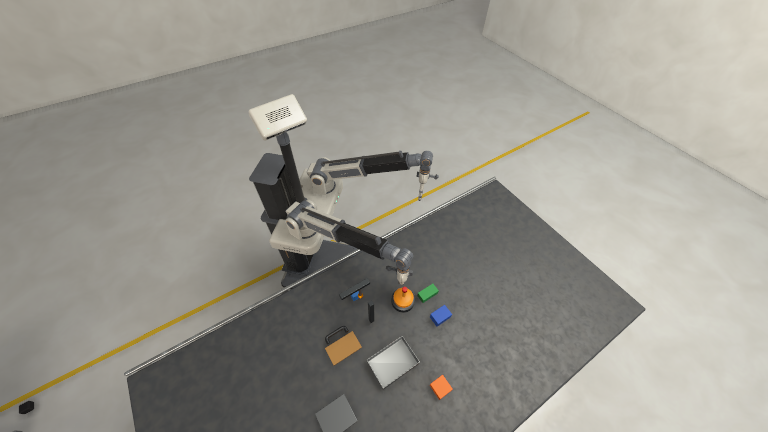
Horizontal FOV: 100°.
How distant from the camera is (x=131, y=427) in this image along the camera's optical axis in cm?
213.0

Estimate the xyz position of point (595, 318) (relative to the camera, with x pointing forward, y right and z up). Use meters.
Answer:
(1.654, 1.072, -0.519)

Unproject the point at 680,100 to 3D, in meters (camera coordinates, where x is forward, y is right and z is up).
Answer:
(3.687, 3.350, 1.305)

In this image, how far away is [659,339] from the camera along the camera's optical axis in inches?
99.88

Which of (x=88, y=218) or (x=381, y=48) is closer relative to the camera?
(x=88, y=218)

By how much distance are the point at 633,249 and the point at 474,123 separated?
218.3 centimetres

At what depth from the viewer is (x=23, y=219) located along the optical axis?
3108 millimetres

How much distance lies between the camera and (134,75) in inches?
175.50

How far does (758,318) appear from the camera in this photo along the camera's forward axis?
265.4 cm

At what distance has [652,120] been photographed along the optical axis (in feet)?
13.123

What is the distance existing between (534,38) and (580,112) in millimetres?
1405

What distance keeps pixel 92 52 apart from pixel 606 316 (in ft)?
19.382

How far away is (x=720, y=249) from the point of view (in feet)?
10.007

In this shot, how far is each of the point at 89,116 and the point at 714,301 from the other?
6860 mm

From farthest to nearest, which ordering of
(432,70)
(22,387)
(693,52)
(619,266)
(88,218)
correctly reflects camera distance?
(432,70), (693,52), (88,218), (619,266), (22,387)

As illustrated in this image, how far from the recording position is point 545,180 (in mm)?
3547

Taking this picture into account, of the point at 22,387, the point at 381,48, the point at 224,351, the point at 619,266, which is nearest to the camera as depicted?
the point at 224,351

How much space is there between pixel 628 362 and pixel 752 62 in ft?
10.276

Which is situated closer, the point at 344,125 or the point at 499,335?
the point at 499,335

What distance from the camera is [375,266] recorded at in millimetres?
1809

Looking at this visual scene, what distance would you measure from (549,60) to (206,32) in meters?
4.921

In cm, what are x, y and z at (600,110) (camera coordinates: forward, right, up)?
(434.4, 288.2, 140.4)

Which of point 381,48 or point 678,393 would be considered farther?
point 381,48
